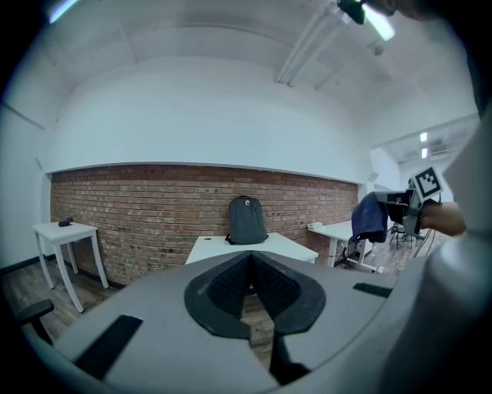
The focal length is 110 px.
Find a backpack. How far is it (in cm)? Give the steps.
Position in the image: (247, 225)
Endpoints: (229, 220), (263, 220)
Span in the image = 263 - 229 = 34 px
Physical span ≈ 27.5 cm
Distance from the camera = focal length * physical span / span in the image = 110 * 27.5 / 34 = 89.0 cm
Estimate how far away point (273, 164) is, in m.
1.085
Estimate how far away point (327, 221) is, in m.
1.420
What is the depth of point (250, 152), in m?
1.027
